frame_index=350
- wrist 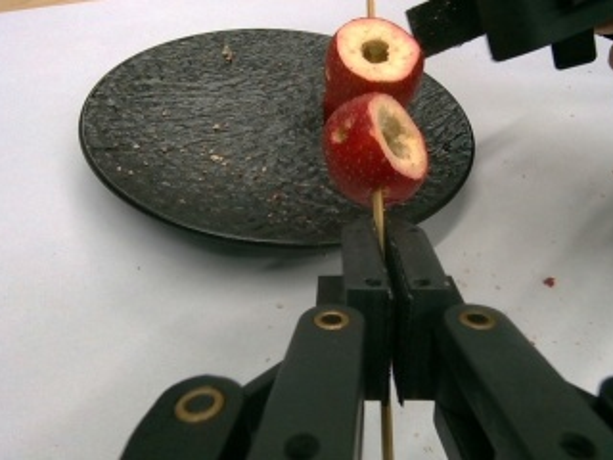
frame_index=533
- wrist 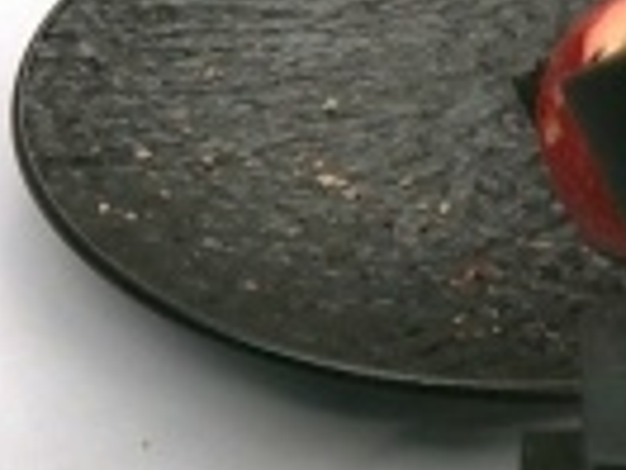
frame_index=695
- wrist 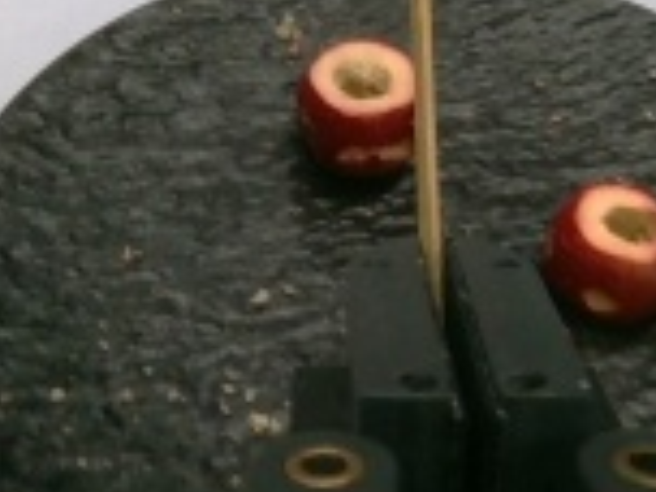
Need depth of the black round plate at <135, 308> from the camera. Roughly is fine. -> 19 centimetres.
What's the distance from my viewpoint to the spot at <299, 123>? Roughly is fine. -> 22 centimetres.
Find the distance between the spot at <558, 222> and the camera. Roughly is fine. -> 20 centimetres.
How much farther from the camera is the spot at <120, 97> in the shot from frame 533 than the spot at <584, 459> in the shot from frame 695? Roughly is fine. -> 17 centimetres.
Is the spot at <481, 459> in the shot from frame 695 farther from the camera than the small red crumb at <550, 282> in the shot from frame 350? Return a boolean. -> False
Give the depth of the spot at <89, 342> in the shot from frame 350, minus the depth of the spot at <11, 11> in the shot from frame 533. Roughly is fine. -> -15 centimetres.
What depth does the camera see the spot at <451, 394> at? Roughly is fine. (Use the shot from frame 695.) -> 8 centimetres.
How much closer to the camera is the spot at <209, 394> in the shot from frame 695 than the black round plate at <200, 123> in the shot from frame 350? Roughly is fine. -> 6 centimetres.
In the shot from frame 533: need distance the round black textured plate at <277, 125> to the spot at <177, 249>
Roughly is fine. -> 5 centimetres.
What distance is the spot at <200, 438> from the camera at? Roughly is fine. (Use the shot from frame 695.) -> 17 centimetres.
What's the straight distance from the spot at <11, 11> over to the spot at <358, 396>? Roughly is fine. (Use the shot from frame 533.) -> 17 centimetres.
